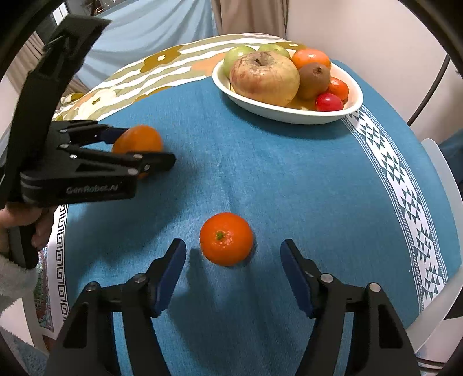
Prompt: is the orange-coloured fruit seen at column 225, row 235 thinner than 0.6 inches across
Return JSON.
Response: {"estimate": false}

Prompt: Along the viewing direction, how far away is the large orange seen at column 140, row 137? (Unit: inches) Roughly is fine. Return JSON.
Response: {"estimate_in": 6}

